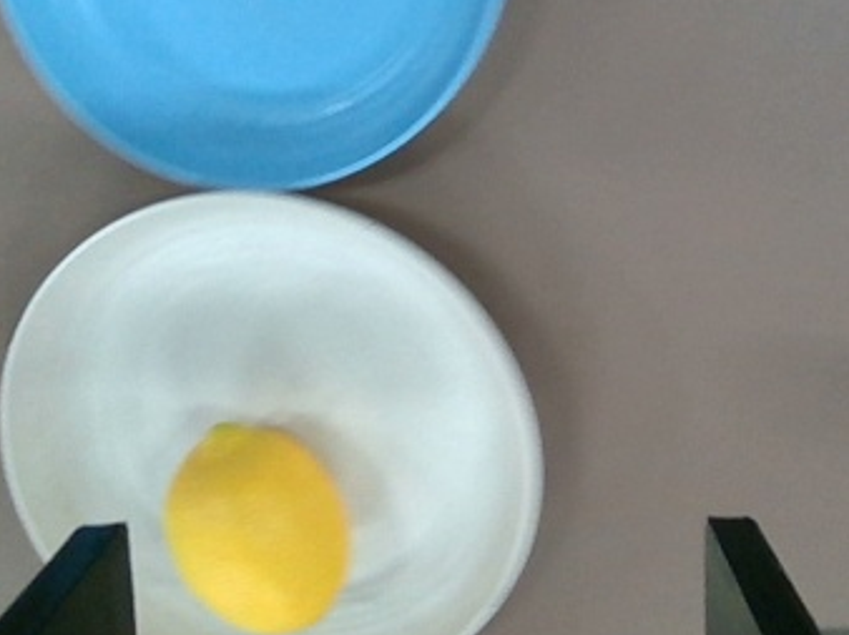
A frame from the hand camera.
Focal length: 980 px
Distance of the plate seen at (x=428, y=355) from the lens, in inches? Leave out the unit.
15.4
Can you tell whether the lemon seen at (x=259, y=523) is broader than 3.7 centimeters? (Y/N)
Y
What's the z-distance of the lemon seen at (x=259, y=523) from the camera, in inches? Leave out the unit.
14.4
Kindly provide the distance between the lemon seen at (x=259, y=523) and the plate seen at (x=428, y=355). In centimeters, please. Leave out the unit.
9.0
